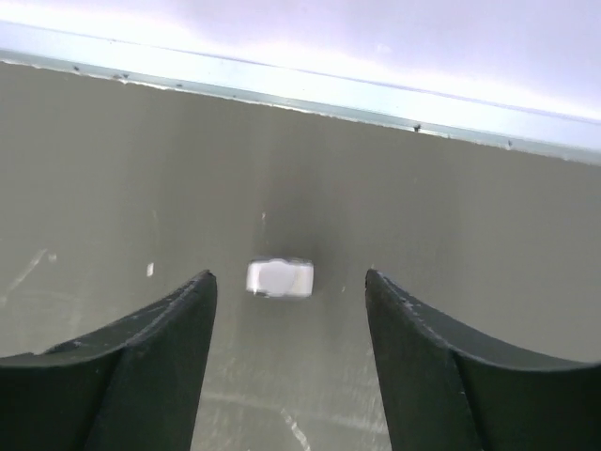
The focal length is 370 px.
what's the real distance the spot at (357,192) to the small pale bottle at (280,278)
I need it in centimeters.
8.0 cm.

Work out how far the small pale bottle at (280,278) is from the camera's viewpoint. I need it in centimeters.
18.4 cm.

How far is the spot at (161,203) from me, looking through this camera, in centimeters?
22.7 cm.

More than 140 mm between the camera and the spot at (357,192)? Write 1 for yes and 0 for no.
1

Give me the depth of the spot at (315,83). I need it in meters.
0.237 m.

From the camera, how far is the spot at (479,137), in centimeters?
23.5 cm.

